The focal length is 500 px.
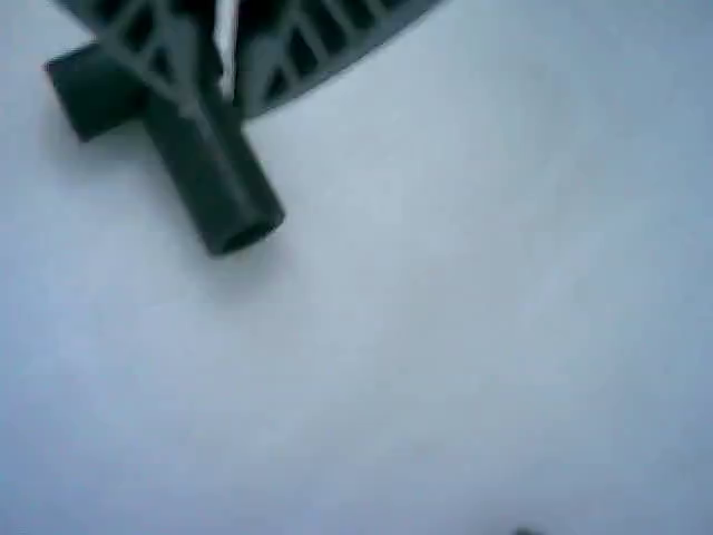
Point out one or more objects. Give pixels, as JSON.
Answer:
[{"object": "dark sleeve", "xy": [216, 183]}]

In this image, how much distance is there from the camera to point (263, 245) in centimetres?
24.7

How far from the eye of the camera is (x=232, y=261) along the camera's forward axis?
0.808 feet

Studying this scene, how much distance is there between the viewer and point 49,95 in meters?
0.226
